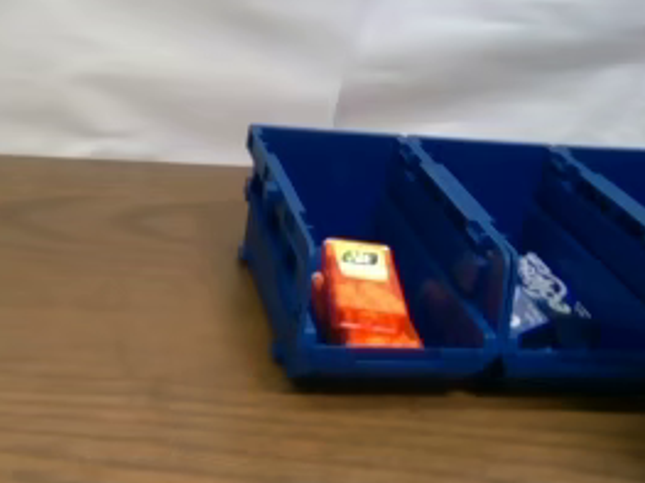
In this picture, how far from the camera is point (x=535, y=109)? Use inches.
27.0
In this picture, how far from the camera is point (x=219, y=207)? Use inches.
22.5
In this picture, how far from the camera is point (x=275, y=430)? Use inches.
14.7
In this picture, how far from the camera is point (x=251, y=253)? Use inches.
19.0
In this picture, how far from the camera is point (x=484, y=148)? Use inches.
21.1
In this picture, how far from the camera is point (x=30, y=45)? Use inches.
21.6
